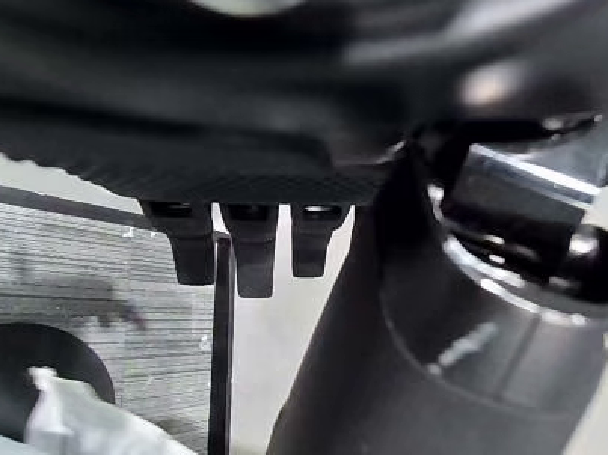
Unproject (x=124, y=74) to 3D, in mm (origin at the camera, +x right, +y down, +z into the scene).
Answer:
(-20, -17, 53)

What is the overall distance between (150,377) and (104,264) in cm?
18.7

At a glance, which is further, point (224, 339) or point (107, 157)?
point (224, 339)

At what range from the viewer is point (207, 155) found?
63 mm

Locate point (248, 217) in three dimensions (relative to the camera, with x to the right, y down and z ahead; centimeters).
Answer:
(-1.6, -0.3, 13.0)

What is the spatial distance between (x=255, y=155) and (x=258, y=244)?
90 mm

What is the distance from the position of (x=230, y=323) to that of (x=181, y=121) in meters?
0.755

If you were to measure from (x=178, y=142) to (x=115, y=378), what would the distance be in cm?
70.8

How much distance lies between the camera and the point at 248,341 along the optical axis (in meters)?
0.753

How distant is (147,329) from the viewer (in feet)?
2.333

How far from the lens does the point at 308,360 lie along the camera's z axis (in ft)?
0.221

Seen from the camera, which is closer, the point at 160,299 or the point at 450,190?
the point at 450,190

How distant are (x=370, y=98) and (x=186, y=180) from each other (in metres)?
0.033

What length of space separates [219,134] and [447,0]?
0.030m

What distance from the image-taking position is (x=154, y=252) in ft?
2.400

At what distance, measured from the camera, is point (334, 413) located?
0.193ft

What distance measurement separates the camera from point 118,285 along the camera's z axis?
690 millimetres

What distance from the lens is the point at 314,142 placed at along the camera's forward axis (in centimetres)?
6.1

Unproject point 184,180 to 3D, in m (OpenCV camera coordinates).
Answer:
(-0.019, -0.007, 0.073)

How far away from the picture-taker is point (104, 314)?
674mm

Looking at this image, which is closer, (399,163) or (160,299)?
(399,163)
